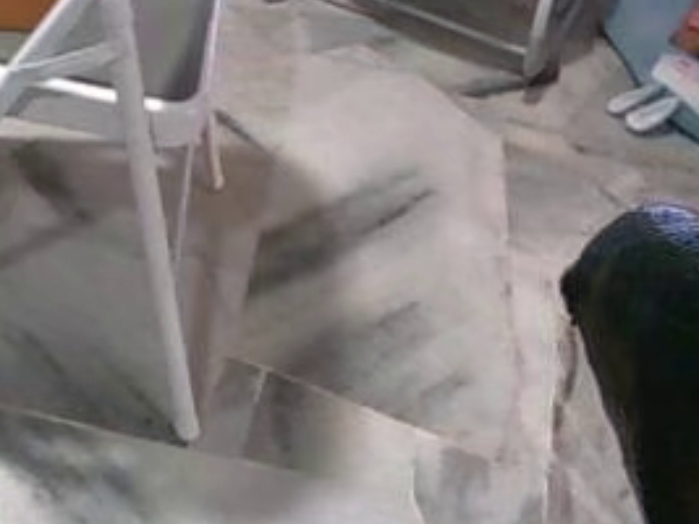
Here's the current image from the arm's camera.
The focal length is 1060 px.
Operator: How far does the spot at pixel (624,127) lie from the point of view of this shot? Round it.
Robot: about 171 cm
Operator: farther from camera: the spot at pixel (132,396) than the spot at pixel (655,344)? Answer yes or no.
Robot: yes
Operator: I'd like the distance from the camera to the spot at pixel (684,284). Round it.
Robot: about 9 cm
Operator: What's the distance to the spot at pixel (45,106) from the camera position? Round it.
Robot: about 81 cm
